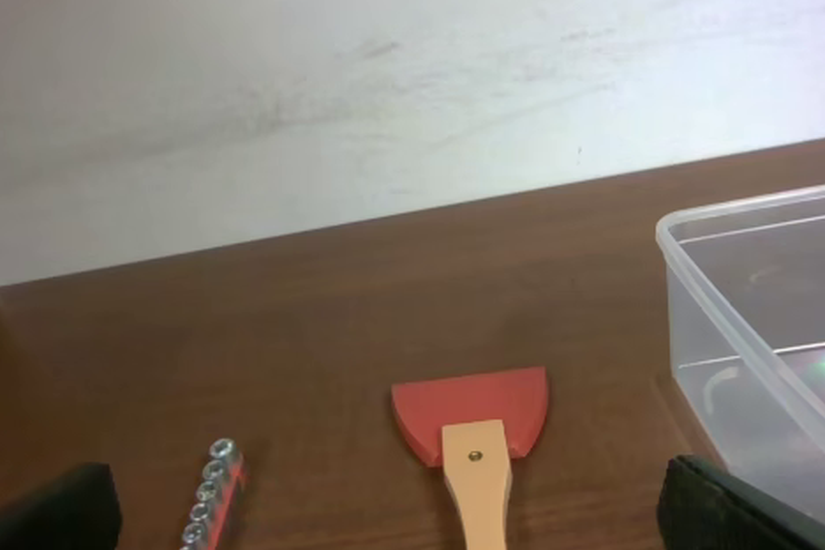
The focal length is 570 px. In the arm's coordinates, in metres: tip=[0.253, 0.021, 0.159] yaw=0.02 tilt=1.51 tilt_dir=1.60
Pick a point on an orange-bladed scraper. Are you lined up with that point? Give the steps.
Orange-bladed scraper: at (471, 416)
Where the gripper would land if it went straight down: below the picture
Error right in the picture ≈ 0.014 m
Error up in the picture ≈ 0.185 m
Picture right, in the arm's axes = (cos(yaw), sin(yaw)) = (cos(0.02), sin(0.02)) = (1.000, 0.020)
Picture up, in the arm's axes = (-sin(yaw), cos(yaw)) = (-0.020, 1.000)
Move = error right · picture right + error up · picture up = 0.014 · (1.000, 0.020) + 0.185 · (-0.020, 1.000) = (0.010, 0.185) m
Target = tip + move = (0.253, 0.021) + (0.010, 0.185) = (0.263, 0.206) m
Length of the move = √(0.010² + 0.185²) = 0.185 m
Lined up (within 0.02 m)? 0.185 ≥ 0.02, so no
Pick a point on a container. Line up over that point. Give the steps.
Container: at (811, 268)
Where the gripper would land if it went straight down: below the picture
Error right in the picture ≈ 0.207 m
Error up in the picture ≈ 0.204 m
Picture right, in the arm's axes = (cos(yaw), sin(yaw)) = (cos(0.02), sin(0.02)) = (1.000, 0.020)
Picture up, in the arm's axes = (-sin(yaw), cos(yaw)) = (-0.020, 1.000)
Move = error right · picture right + error up · picture up = 0.207 · (1.000, 0.020) + 0.204 · (-0.020, 1.000) = (0.203, 0.208) m
Target = tip + move = (0.253, 0.021) + (0.203, 0.208) = (0.456, 0.229) m
Length of the move = √(0.203² + 0.208²) = 0.291 m
Lined up to begin with (within 0.02 m)? 0.291 ≥ 0.02, so no
